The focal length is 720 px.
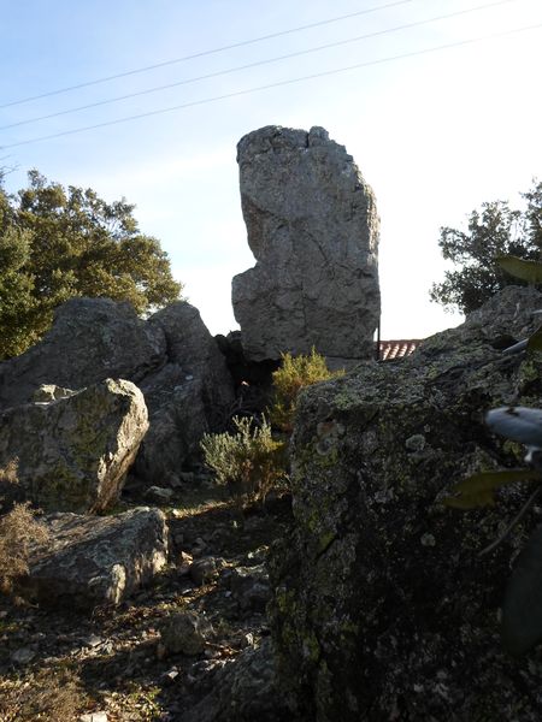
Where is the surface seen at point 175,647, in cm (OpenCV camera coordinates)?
(-44, 131, 329)

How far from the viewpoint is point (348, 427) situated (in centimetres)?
213

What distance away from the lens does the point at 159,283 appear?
947 inches

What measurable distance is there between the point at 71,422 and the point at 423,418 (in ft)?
15.5

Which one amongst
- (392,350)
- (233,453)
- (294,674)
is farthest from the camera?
(392,350)

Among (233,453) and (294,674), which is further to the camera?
(233,453)

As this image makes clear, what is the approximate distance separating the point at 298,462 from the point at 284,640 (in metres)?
0.51

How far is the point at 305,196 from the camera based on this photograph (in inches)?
422

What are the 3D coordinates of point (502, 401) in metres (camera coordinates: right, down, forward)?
(0.64, 0.11, 1.98)

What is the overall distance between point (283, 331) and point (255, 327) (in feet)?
1.35

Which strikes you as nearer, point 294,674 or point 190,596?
point 294,674

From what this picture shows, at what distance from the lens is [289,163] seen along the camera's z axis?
10.8 meters

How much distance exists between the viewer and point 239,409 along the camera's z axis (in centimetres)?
927

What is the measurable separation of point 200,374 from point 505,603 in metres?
8.69

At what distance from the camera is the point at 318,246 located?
1066 cm

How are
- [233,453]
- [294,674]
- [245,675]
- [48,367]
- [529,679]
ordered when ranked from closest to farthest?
1. [529,679]
2. [294,674]
3. [245,675]
4. [233,453]
5. [48,367]

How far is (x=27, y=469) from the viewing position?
6.04 m

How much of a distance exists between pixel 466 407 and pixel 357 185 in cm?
904

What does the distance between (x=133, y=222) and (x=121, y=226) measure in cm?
43

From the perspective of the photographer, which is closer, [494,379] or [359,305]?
[494,379]

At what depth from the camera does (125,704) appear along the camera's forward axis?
2.86 meters

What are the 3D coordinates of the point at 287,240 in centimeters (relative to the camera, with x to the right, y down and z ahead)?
(24, -180, 1076)

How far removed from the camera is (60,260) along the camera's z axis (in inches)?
795
